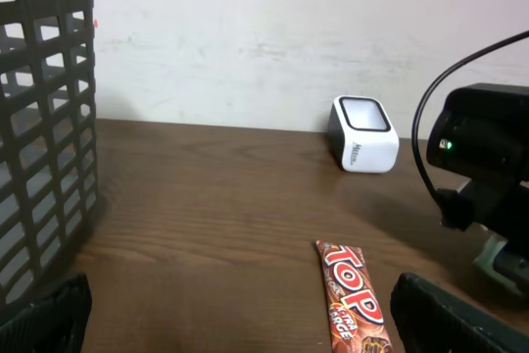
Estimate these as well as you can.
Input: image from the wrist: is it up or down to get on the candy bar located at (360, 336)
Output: Should be down.
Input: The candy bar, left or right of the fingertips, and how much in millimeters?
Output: Looks like 96 mm to the right.
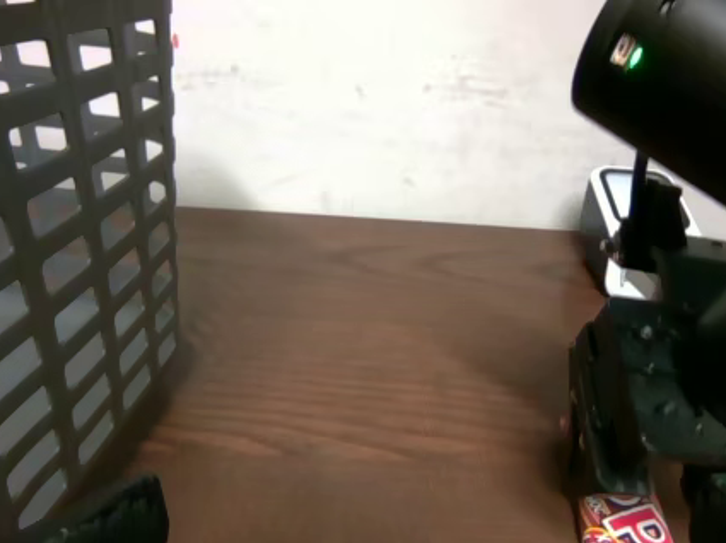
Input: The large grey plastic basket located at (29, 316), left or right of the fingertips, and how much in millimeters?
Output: Looks like 136 mm to the left.
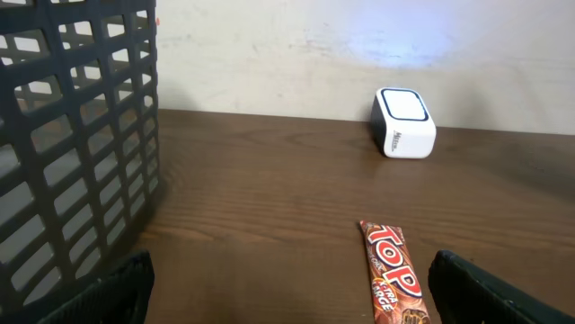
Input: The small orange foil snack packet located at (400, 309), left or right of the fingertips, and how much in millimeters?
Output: Looks like 96 mm to the right.
